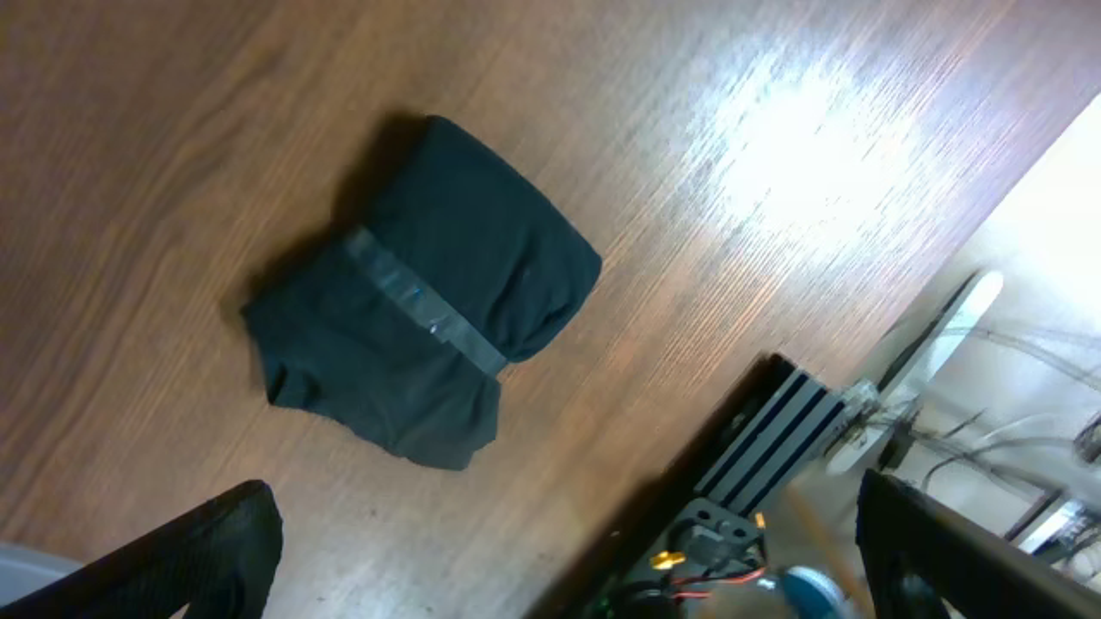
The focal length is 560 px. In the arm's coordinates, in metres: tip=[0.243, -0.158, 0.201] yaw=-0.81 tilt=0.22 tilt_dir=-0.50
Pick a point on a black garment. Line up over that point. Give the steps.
Black garment: at (465, 222)
Spot straight below the gripper: (467, 247)
Error right in the picture ≈ -0.001 m
Error up in the picture ≈ 0.012 m
Picture right, in the arm's axes = (cos(yaw), sin(yaw)) = (cos(-0.81), sin(-0.81)) = (0.689, -0.724)
Picture up, in the arm's axes = (-sin(yaw), cos(yaw)) = (0.724, 0.689)
Move = error right × picture right + error up × picture up = -0.001 × (0.689, -0.724) + 0.012 × (0.724, 0.689) = (0.008, 0.009) m
Goal = tip + move = (0.243, -0.158) + (0.008, 0.009) = (0.251, -0.149) m
Length of the move = √(0.008² + 0.009²) = 0.012 m
Lined up before moving (within 0.02 m)? 0.012 < 0.02, so yes
